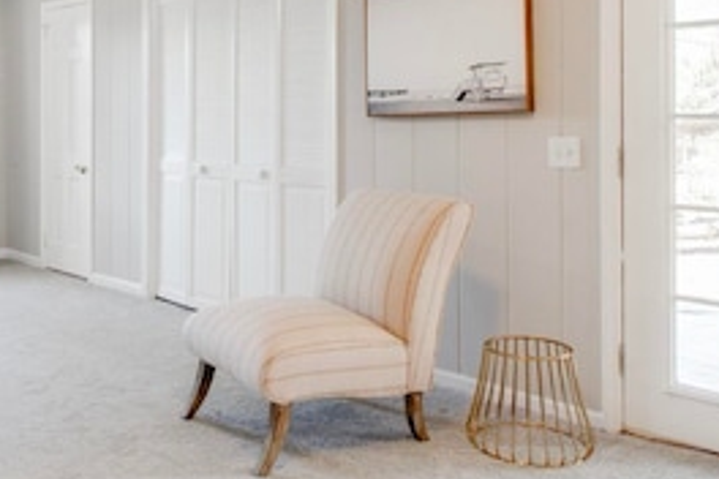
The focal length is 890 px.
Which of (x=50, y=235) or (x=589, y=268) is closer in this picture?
(x=589, y=268)

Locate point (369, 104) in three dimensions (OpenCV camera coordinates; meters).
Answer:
(0.03, -0.65, 4.28)

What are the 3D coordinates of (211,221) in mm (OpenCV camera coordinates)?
(-905, -109, 5310)

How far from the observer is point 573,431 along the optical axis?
365 centimetres

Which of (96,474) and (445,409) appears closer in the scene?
(96,474)

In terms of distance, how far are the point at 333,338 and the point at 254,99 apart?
219 centimetres

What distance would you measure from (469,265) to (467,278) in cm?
6

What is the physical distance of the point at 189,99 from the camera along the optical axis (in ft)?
17.6

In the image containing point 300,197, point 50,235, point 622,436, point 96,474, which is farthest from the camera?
point 50,235

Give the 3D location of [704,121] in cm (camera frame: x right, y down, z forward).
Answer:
(118, -44, 337)

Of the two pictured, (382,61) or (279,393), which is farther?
(382,61)

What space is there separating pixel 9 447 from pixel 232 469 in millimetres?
816

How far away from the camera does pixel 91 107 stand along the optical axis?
6.07 meters

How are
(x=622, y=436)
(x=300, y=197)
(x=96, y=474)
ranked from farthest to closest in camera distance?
(x=300, y=197) > (x=622, y=436) > (x=96, y=474)

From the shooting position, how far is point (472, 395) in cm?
398

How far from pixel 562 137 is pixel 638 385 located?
0.96 metres

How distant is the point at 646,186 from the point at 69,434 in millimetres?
2322

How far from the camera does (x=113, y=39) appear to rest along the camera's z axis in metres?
5.81

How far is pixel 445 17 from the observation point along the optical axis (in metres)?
3.94

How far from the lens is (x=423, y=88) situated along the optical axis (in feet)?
13.3

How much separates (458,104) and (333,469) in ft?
5.41

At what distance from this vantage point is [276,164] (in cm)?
486

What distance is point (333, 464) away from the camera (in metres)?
3.18
